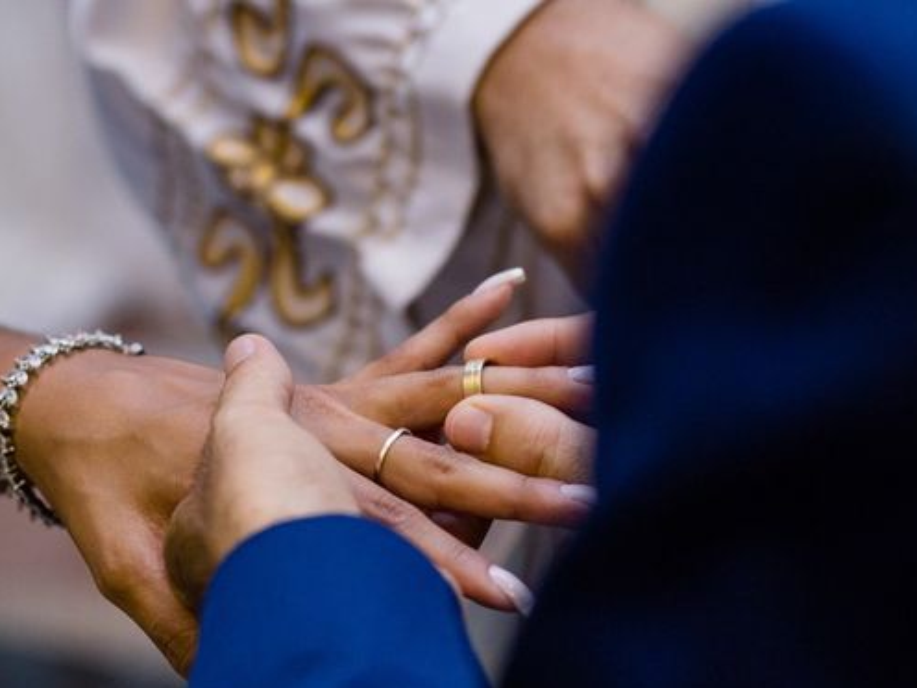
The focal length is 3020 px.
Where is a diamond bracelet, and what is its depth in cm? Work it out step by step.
Location: (10, 409)
Endpoints: (6, 492), (73, 333)
Size in the image = √((73 − 6)² + (492 − 333)²) = 173 px
Real size ≈ 5.7 cm
Depth = focal length × real size ÷ size in the image = 3020 × 5.7 ÷ 173 = 99.5 cm
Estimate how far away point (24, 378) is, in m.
1.00
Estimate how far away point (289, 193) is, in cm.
121.9
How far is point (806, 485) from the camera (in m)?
0.66
